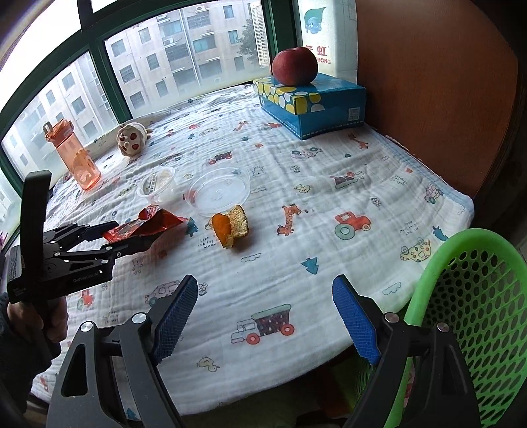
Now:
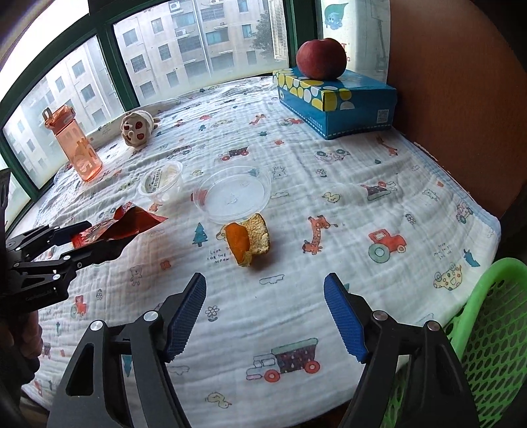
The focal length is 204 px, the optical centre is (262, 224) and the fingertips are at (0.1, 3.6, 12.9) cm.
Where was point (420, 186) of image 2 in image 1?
[388, 174]
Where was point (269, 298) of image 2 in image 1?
[249, 272]
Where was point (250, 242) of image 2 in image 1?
[233, 228]
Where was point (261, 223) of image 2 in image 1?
[241, 212]
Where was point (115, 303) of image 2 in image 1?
[119, 290]
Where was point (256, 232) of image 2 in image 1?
[237, 220]
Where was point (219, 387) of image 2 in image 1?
[209, 352]
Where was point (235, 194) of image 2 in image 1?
[220, 192]
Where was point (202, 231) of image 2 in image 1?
[193, 224]
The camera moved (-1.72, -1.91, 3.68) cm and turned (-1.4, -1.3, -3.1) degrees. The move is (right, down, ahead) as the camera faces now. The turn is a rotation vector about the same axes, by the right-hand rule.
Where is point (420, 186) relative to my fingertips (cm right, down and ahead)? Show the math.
In image 1: (388, 174)
Lens distortion: too large to triangulate
Depth by eye ≈ 21.0 cm
Right of the camera ≈ 21.2 cm
Down from the camera ≈ -5.1 cm
Offset = (right, down, depth) − fingertips = (21.2, -5.1, 21.0) − (0.1, 3.6, 12.9) = (21.1, -8.7, 8.1) cm
Would the fingertips close on that exact spot? no
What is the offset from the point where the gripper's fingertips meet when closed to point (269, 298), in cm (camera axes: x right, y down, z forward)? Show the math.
In image 1: (249, 272)
Lens distortion: small
Corrected for the turn = (249, 272) rotated by (1.4, 1.3, 3.1) degrees = (251, 266)
Shift in y = 266 − 298 = -32 px
Pixels from centre = 266 − 224 = 42 px
Depth = (focal length × move down − pixels from centre × move ahead) ÷ shift = (204 × (-1.91) − 42 × 3.68) ÷ (-32) = (-389.64 − 154.56) ÷ (-32) = -544.2 ÷ (-32) = 17.0 cm
Right of the camera ≈ 0.6 cm
Down from the camera ≈ 6.5 cm
Offset = (right, down, depth) − fingertips = (0.6, 6.5, 17.0) − (0.1, 3.6, 12.9) = (0.5, 2.9, 4.1) cm
Would the fingertips close on that exact spot? no
